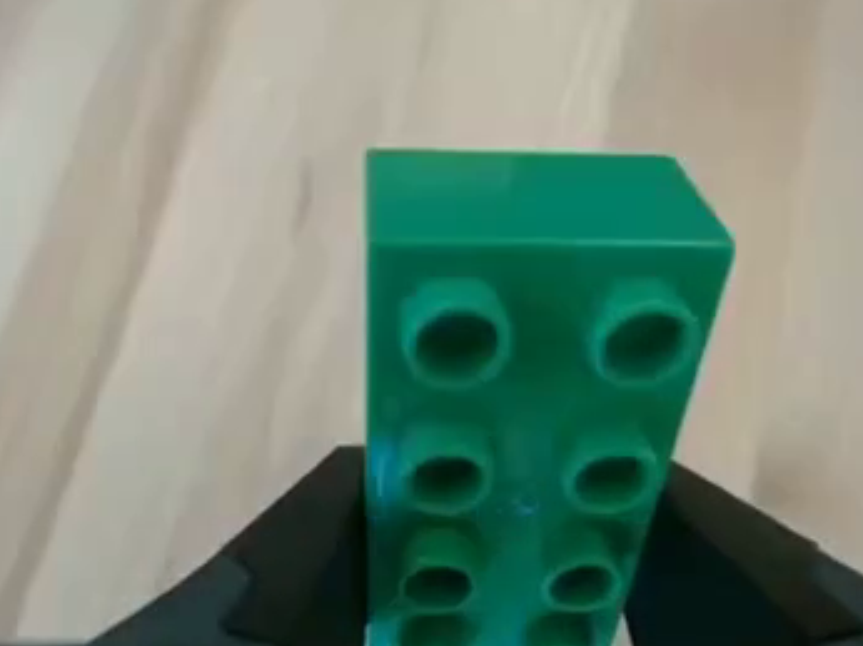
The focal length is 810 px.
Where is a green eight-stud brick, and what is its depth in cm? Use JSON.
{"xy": [547, 255], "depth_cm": 6.6}
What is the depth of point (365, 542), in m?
0.093
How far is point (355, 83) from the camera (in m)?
0.198
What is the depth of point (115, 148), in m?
0.190
